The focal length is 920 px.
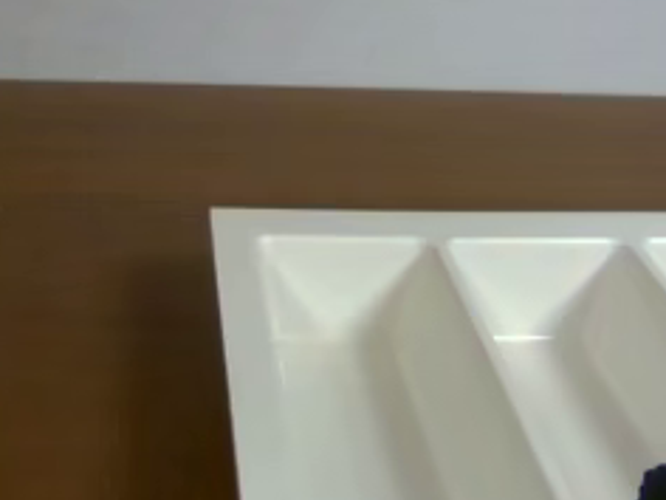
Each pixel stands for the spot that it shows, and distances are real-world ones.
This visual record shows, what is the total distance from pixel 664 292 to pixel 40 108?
366 millimetres

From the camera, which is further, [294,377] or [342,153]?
[342,153]

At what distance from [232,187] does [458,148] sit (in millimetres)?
150

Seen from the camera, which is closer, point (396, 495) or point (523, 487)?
point (523, 487)

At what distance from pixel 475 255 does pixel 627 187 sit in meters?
0.19

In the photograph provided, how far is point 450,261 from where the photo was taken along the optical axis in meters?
0.38

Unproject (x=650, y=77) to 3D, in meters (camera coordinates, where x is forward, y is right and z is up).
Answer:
(0.664, 0.216, 0.121)

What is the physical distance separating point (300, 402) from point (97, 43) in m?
0.32

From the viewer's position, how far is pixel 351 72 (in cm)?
62.2

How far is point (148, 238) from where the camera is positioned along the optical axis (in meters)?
0.44

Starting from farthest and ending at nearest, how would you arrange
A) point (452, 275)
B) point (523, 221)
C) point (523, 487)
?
point (523, 221) > point (452, 275) > point (523, 487)

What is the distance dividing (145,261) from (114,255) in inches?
0.61

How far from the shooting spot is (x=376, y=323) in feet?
1.29

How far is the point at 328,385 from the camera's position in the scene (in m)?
0.37

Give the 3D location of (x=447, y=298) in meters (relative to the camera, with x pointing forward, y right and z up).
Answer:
(0.368, 0.043, -0.018)

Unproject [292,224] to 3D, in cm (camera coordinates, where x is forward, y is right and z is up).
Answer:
(38.3, -1.8, 1.1)

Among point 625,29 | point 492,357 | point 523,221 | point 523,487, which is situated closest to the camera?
point 523,487

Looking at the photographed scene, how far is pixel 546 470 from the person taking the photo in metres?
0.29

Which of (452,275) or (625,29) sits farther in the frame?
(625,29)

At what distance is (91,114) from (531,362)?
11.87 inches

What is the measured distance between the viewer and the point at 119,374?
358mm

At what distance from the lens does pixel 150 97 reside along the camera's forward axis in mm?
576

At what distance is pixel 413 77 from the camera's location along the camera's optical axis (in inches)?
24.90
